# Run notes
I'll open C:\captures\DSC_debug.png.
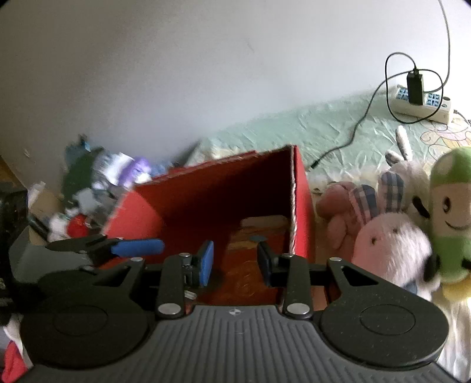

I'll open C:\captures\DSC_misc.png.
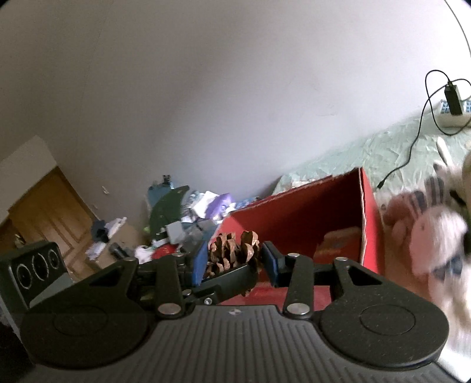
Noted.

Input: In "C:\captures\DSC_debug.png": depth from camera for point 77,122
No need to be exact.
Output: 0.79 metres
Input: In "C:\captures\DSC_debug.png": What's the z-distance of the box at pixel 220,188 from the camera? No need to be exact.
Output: 0.33 metres
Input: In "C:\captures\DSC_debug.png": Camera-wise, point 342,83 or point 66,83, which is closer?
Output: Point 342,83
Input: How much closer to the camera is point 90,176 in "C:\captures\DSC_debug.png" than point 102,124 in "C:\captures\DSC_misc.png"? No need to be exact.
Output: 0.50 metres
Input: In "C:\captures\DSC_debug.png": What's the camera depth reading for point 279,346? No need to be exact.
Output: 0.04 metres
